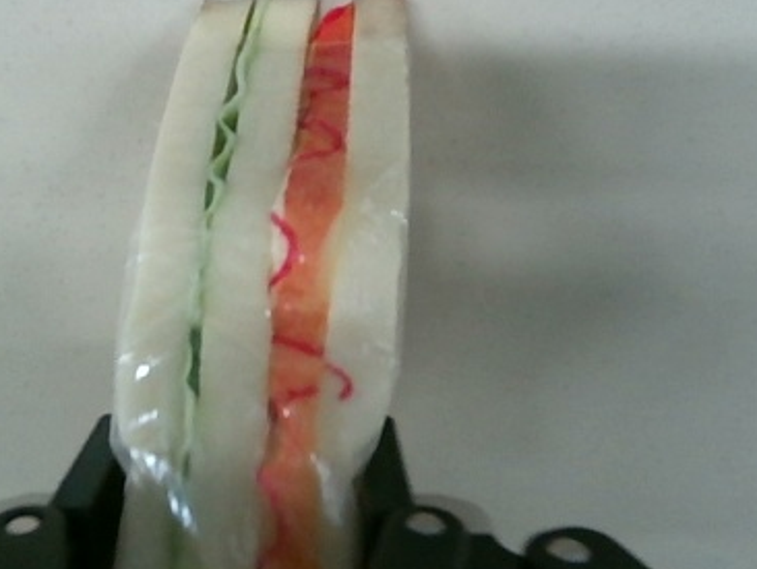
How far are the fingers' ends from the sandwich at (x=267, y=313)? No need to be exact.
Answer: 2 inches
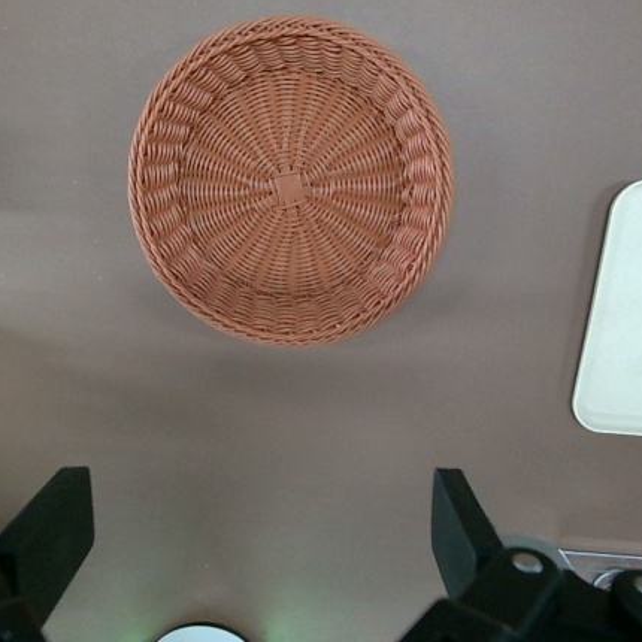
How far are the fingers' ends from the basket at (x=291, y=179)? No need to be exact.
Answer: 17 inches
